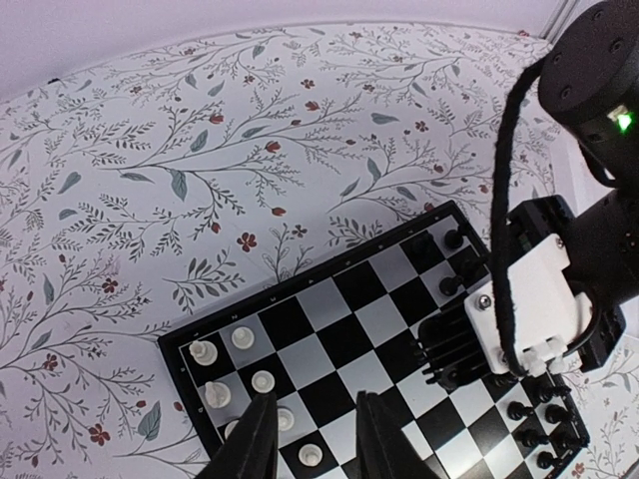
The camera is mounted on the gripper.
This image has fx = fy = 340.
Q: distance between point (334, 74) and point (340, 92)? I need it in m.
=> 0.035
Q: distance between point (303, 390) and point (428, 166)? I need it in m.
=> 0.252
Q: distance between point (405, 387) and point (520, 243)? I need it in m.
=> 0.133
quick q: point (30, 209) farther from cam than point (340, 92)?
=> No.
what depth is point (303, 390) at
I need it in m.
=> 0.221
How far into the scene is point (520, 243), counting from the camera? I need it in m.
=> 0.165
Distance of point (405, 387) from the lens? I need it in m.
=> 0.227
Could you estimate how far point (334, 74) is from the camera? I need it in m.
=> 0.391
